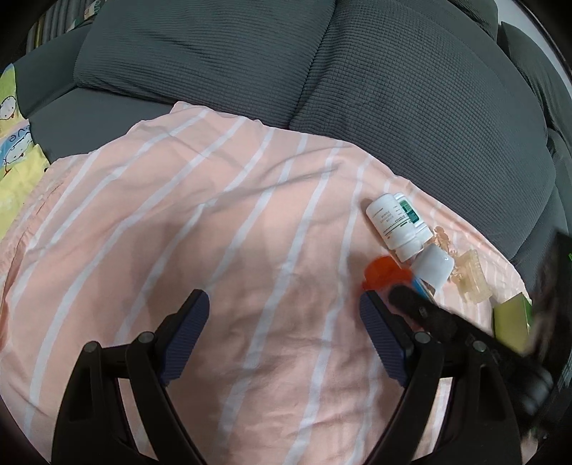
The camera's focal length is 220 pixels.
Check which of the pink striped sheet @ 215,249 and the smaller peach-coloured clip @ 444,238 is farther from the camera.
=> smaller peach-coloured clip
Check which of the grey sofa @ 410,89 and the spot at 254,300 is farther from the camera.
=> grey sofa @ 410,89
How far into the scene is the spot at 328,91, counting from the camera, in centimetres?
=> 27.7
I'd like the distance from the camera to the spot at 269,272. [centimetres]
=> 18.8
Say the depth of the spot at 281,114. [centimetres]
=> 31.3
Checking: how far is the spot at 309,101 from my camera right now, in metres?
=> 0.294
